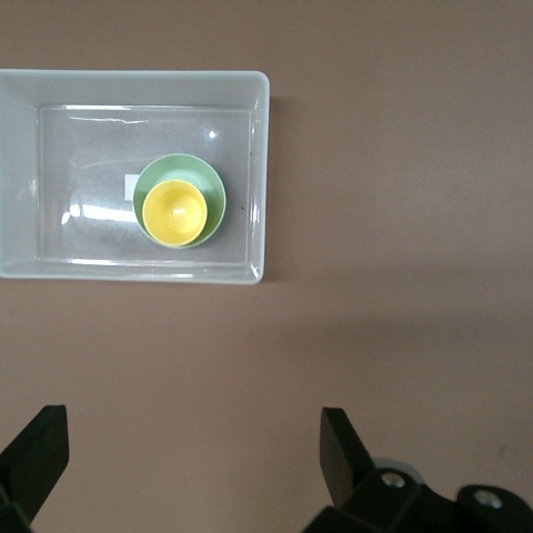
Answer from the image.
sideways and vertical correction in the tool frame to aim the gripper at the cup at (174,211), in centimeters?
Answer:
4.7 cm to the left, 10.3 cm up
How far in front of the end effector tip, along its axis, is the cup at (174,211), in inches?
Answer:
14.6 in
